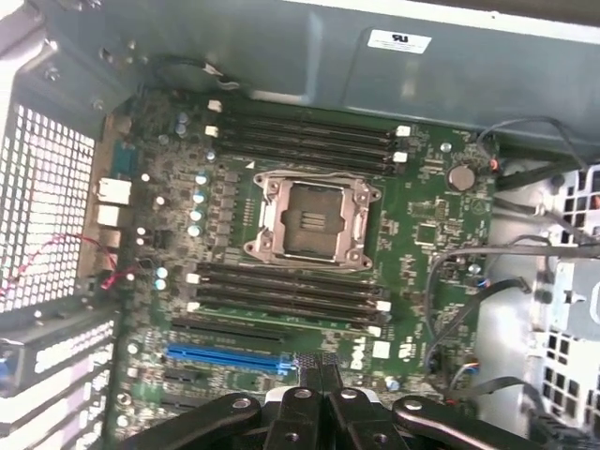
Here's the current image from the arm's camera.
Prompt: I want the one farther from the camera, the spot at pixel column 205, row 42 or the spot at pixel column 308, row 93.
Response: the spot at pixel column 308, row 93

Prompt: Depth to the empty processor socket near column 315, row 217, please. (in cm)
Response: 29.8 cm

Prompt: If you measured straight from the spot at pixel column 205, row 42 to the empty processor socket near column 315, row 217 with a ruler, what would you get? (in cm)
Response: 14.6 cm

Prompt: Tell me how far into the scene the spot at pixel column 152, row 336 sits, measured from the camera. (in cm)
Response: 29.8 cm

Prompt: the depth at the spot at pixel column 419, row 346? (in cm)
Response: 29.8 cm

